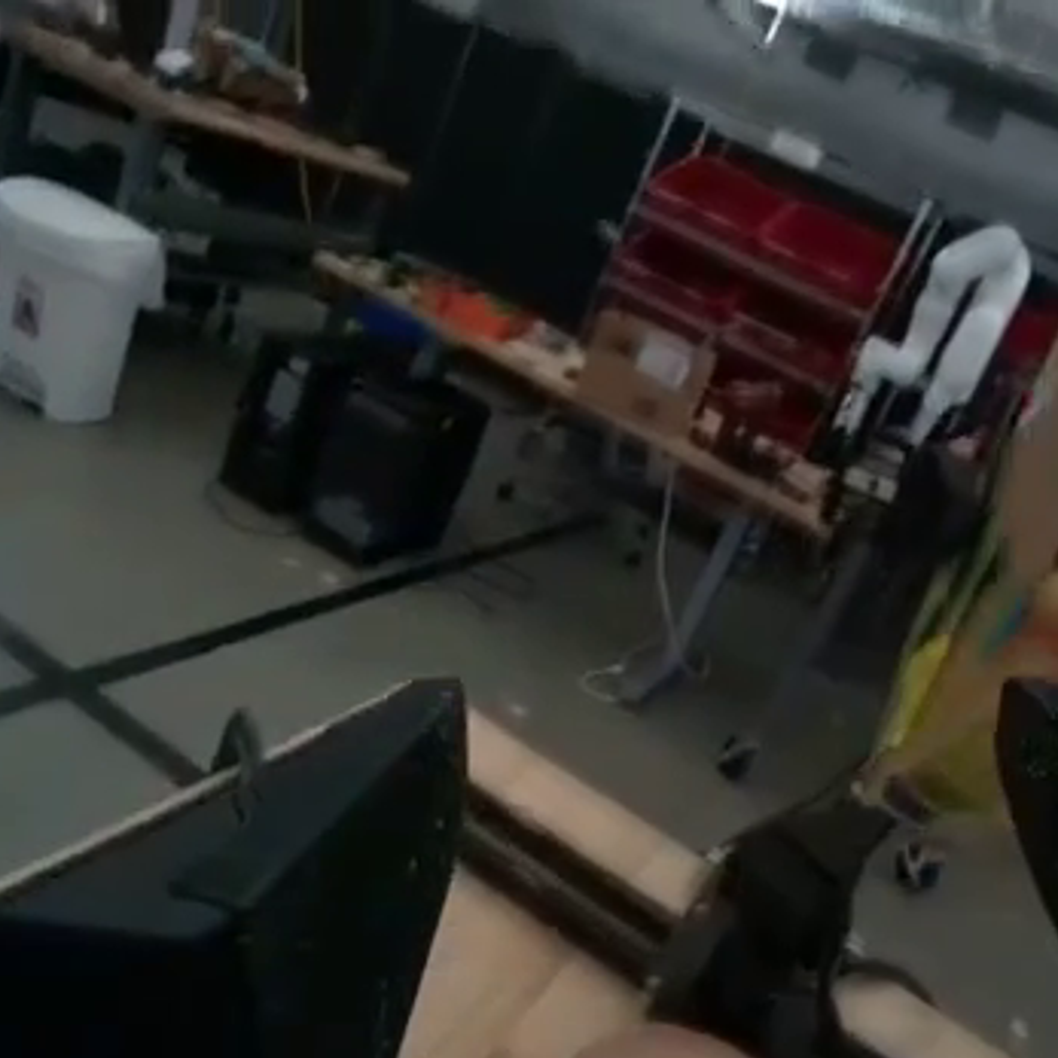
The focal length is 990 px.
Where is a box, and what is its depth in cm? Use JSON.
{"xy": [644, 376], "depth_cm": 287.1}
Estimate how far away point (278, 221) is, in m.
3.710
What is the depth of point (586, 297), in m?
4.585
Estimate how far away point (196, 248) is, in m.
3.711
